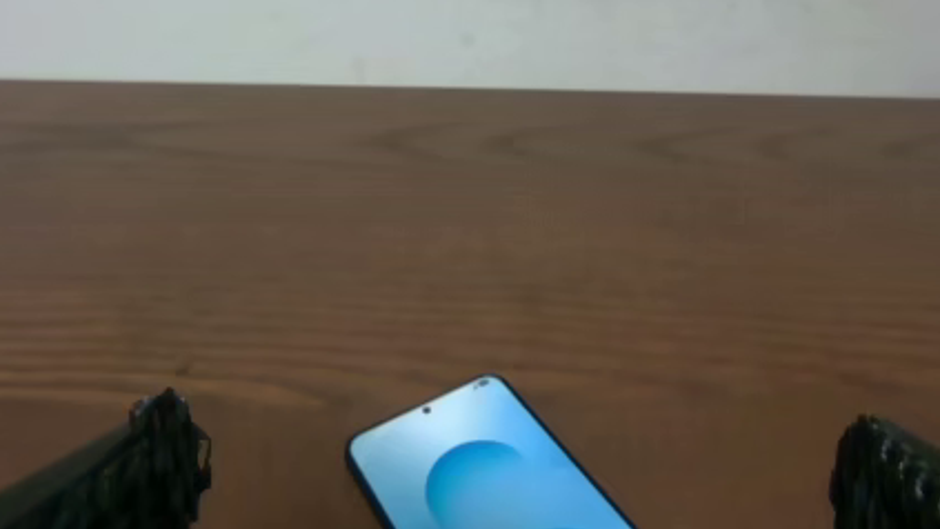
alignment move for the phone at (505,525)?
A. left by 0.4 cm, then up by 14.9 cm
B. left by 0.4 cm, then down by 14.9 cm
B.
